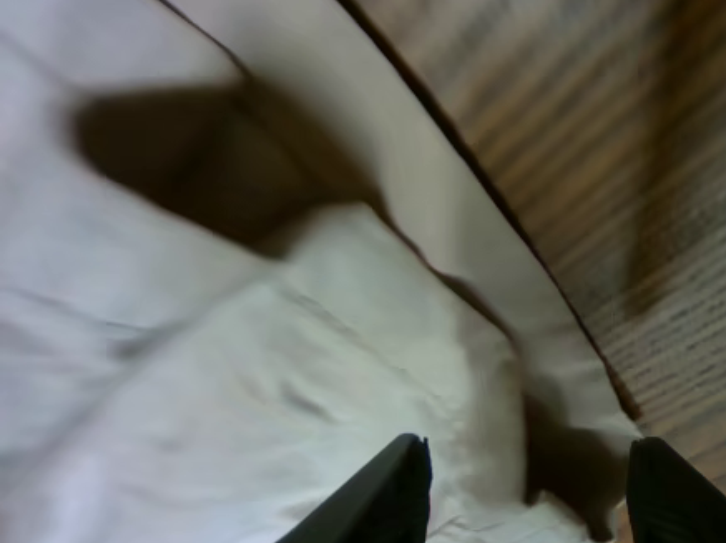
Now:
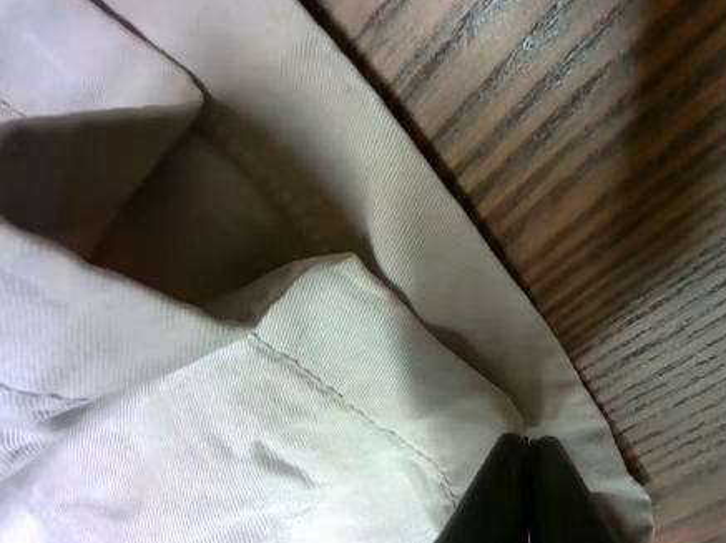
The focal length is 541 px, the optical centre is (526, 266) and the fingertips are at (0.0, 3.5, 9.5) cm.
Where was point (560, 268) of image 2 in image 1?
[583, 223]
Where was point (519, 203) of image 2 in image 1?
[547, 163]
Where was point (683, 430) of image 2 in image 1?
[695, 373]
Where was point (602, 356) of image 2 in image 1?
[621, 303]
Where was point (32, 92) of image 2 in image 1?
[97, 68]
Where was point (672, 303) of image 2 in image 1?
[686, 254]
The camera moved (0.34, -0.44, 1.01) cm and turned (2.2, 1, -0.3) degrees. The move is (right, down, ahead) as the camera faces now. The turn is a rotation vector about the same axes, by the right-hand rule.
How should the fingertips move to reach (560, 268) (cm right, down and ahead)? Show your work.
Match in image 1: (583, 223)
Lens distortion: small
Corrected for the turn = (583, 223) rotated by (-2.2, -1, 0.3) degrees = (574, 244)
Shift in y = 244 − 268 = -24 px
Pixels from centre = 244 − 266 = -22 px
Depth = (focal length × move down − pixels from centre × move ahead) ÷ shift = (541 × (-0.44) − (-22) × 1.01) ÷ (-24) = (-238.04 − (-22.22)) ÷ (-24) = -215.82 ÷ (-24) = 9.0 cm
Right of the camera = (x − centre x) × depth ÷ focal length = (560 − 526) × 9.0 ÷ 541 = 0.6 cm
Down from the camera = (y − centre y) × depth ÷ focal length = (268 − 266) × 9.0 ÷ 541 = 0.0 cm
From the fingertips = (right, down, depth) − fingertips = (0.6, 0.0, 9.0) − (0.0, 3.5, 9.5) = (0.6, -3.5, -0.5) cm
Between the fingers? no
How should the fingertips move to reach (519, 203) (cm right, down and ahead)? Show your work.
Match in image 1: (547, 163)
Lens distortion: small
Corrected for the turn = (547, 163) rotated by (-2.2, -1, 0.3) degrees = (538, 185)
Shift in x = 538 − 519 = 19 px
Pixels from centre = 538 − 526 = 12 px
Depth = (focal length × move right − pixels from centre × move ahead) ÷ shift = (541 × 0.34 − 12 × 1.01) ÷ 19 = (183.94 − 12.12) ÷ 19 = 171.82 ÷ 19 = 9.0 cm
Right of the camera = (x − centre x) × depth ÷ focal length = (519 − 526) × 9.0 ÷ 541 = -0.1 cm
Down from the camera = (y − centre y) × depth ÷ focal length = (203 − 266) × 9.0 ÷ 541 = -1.0 cm
From the fingertips = (right, down, depth) − fingertips = (-0.1, -1.0, 9.0) − (0.0, 3.5, 9.5) = (-0.1, -4.5, -0.5) cm
Between the fingers? no
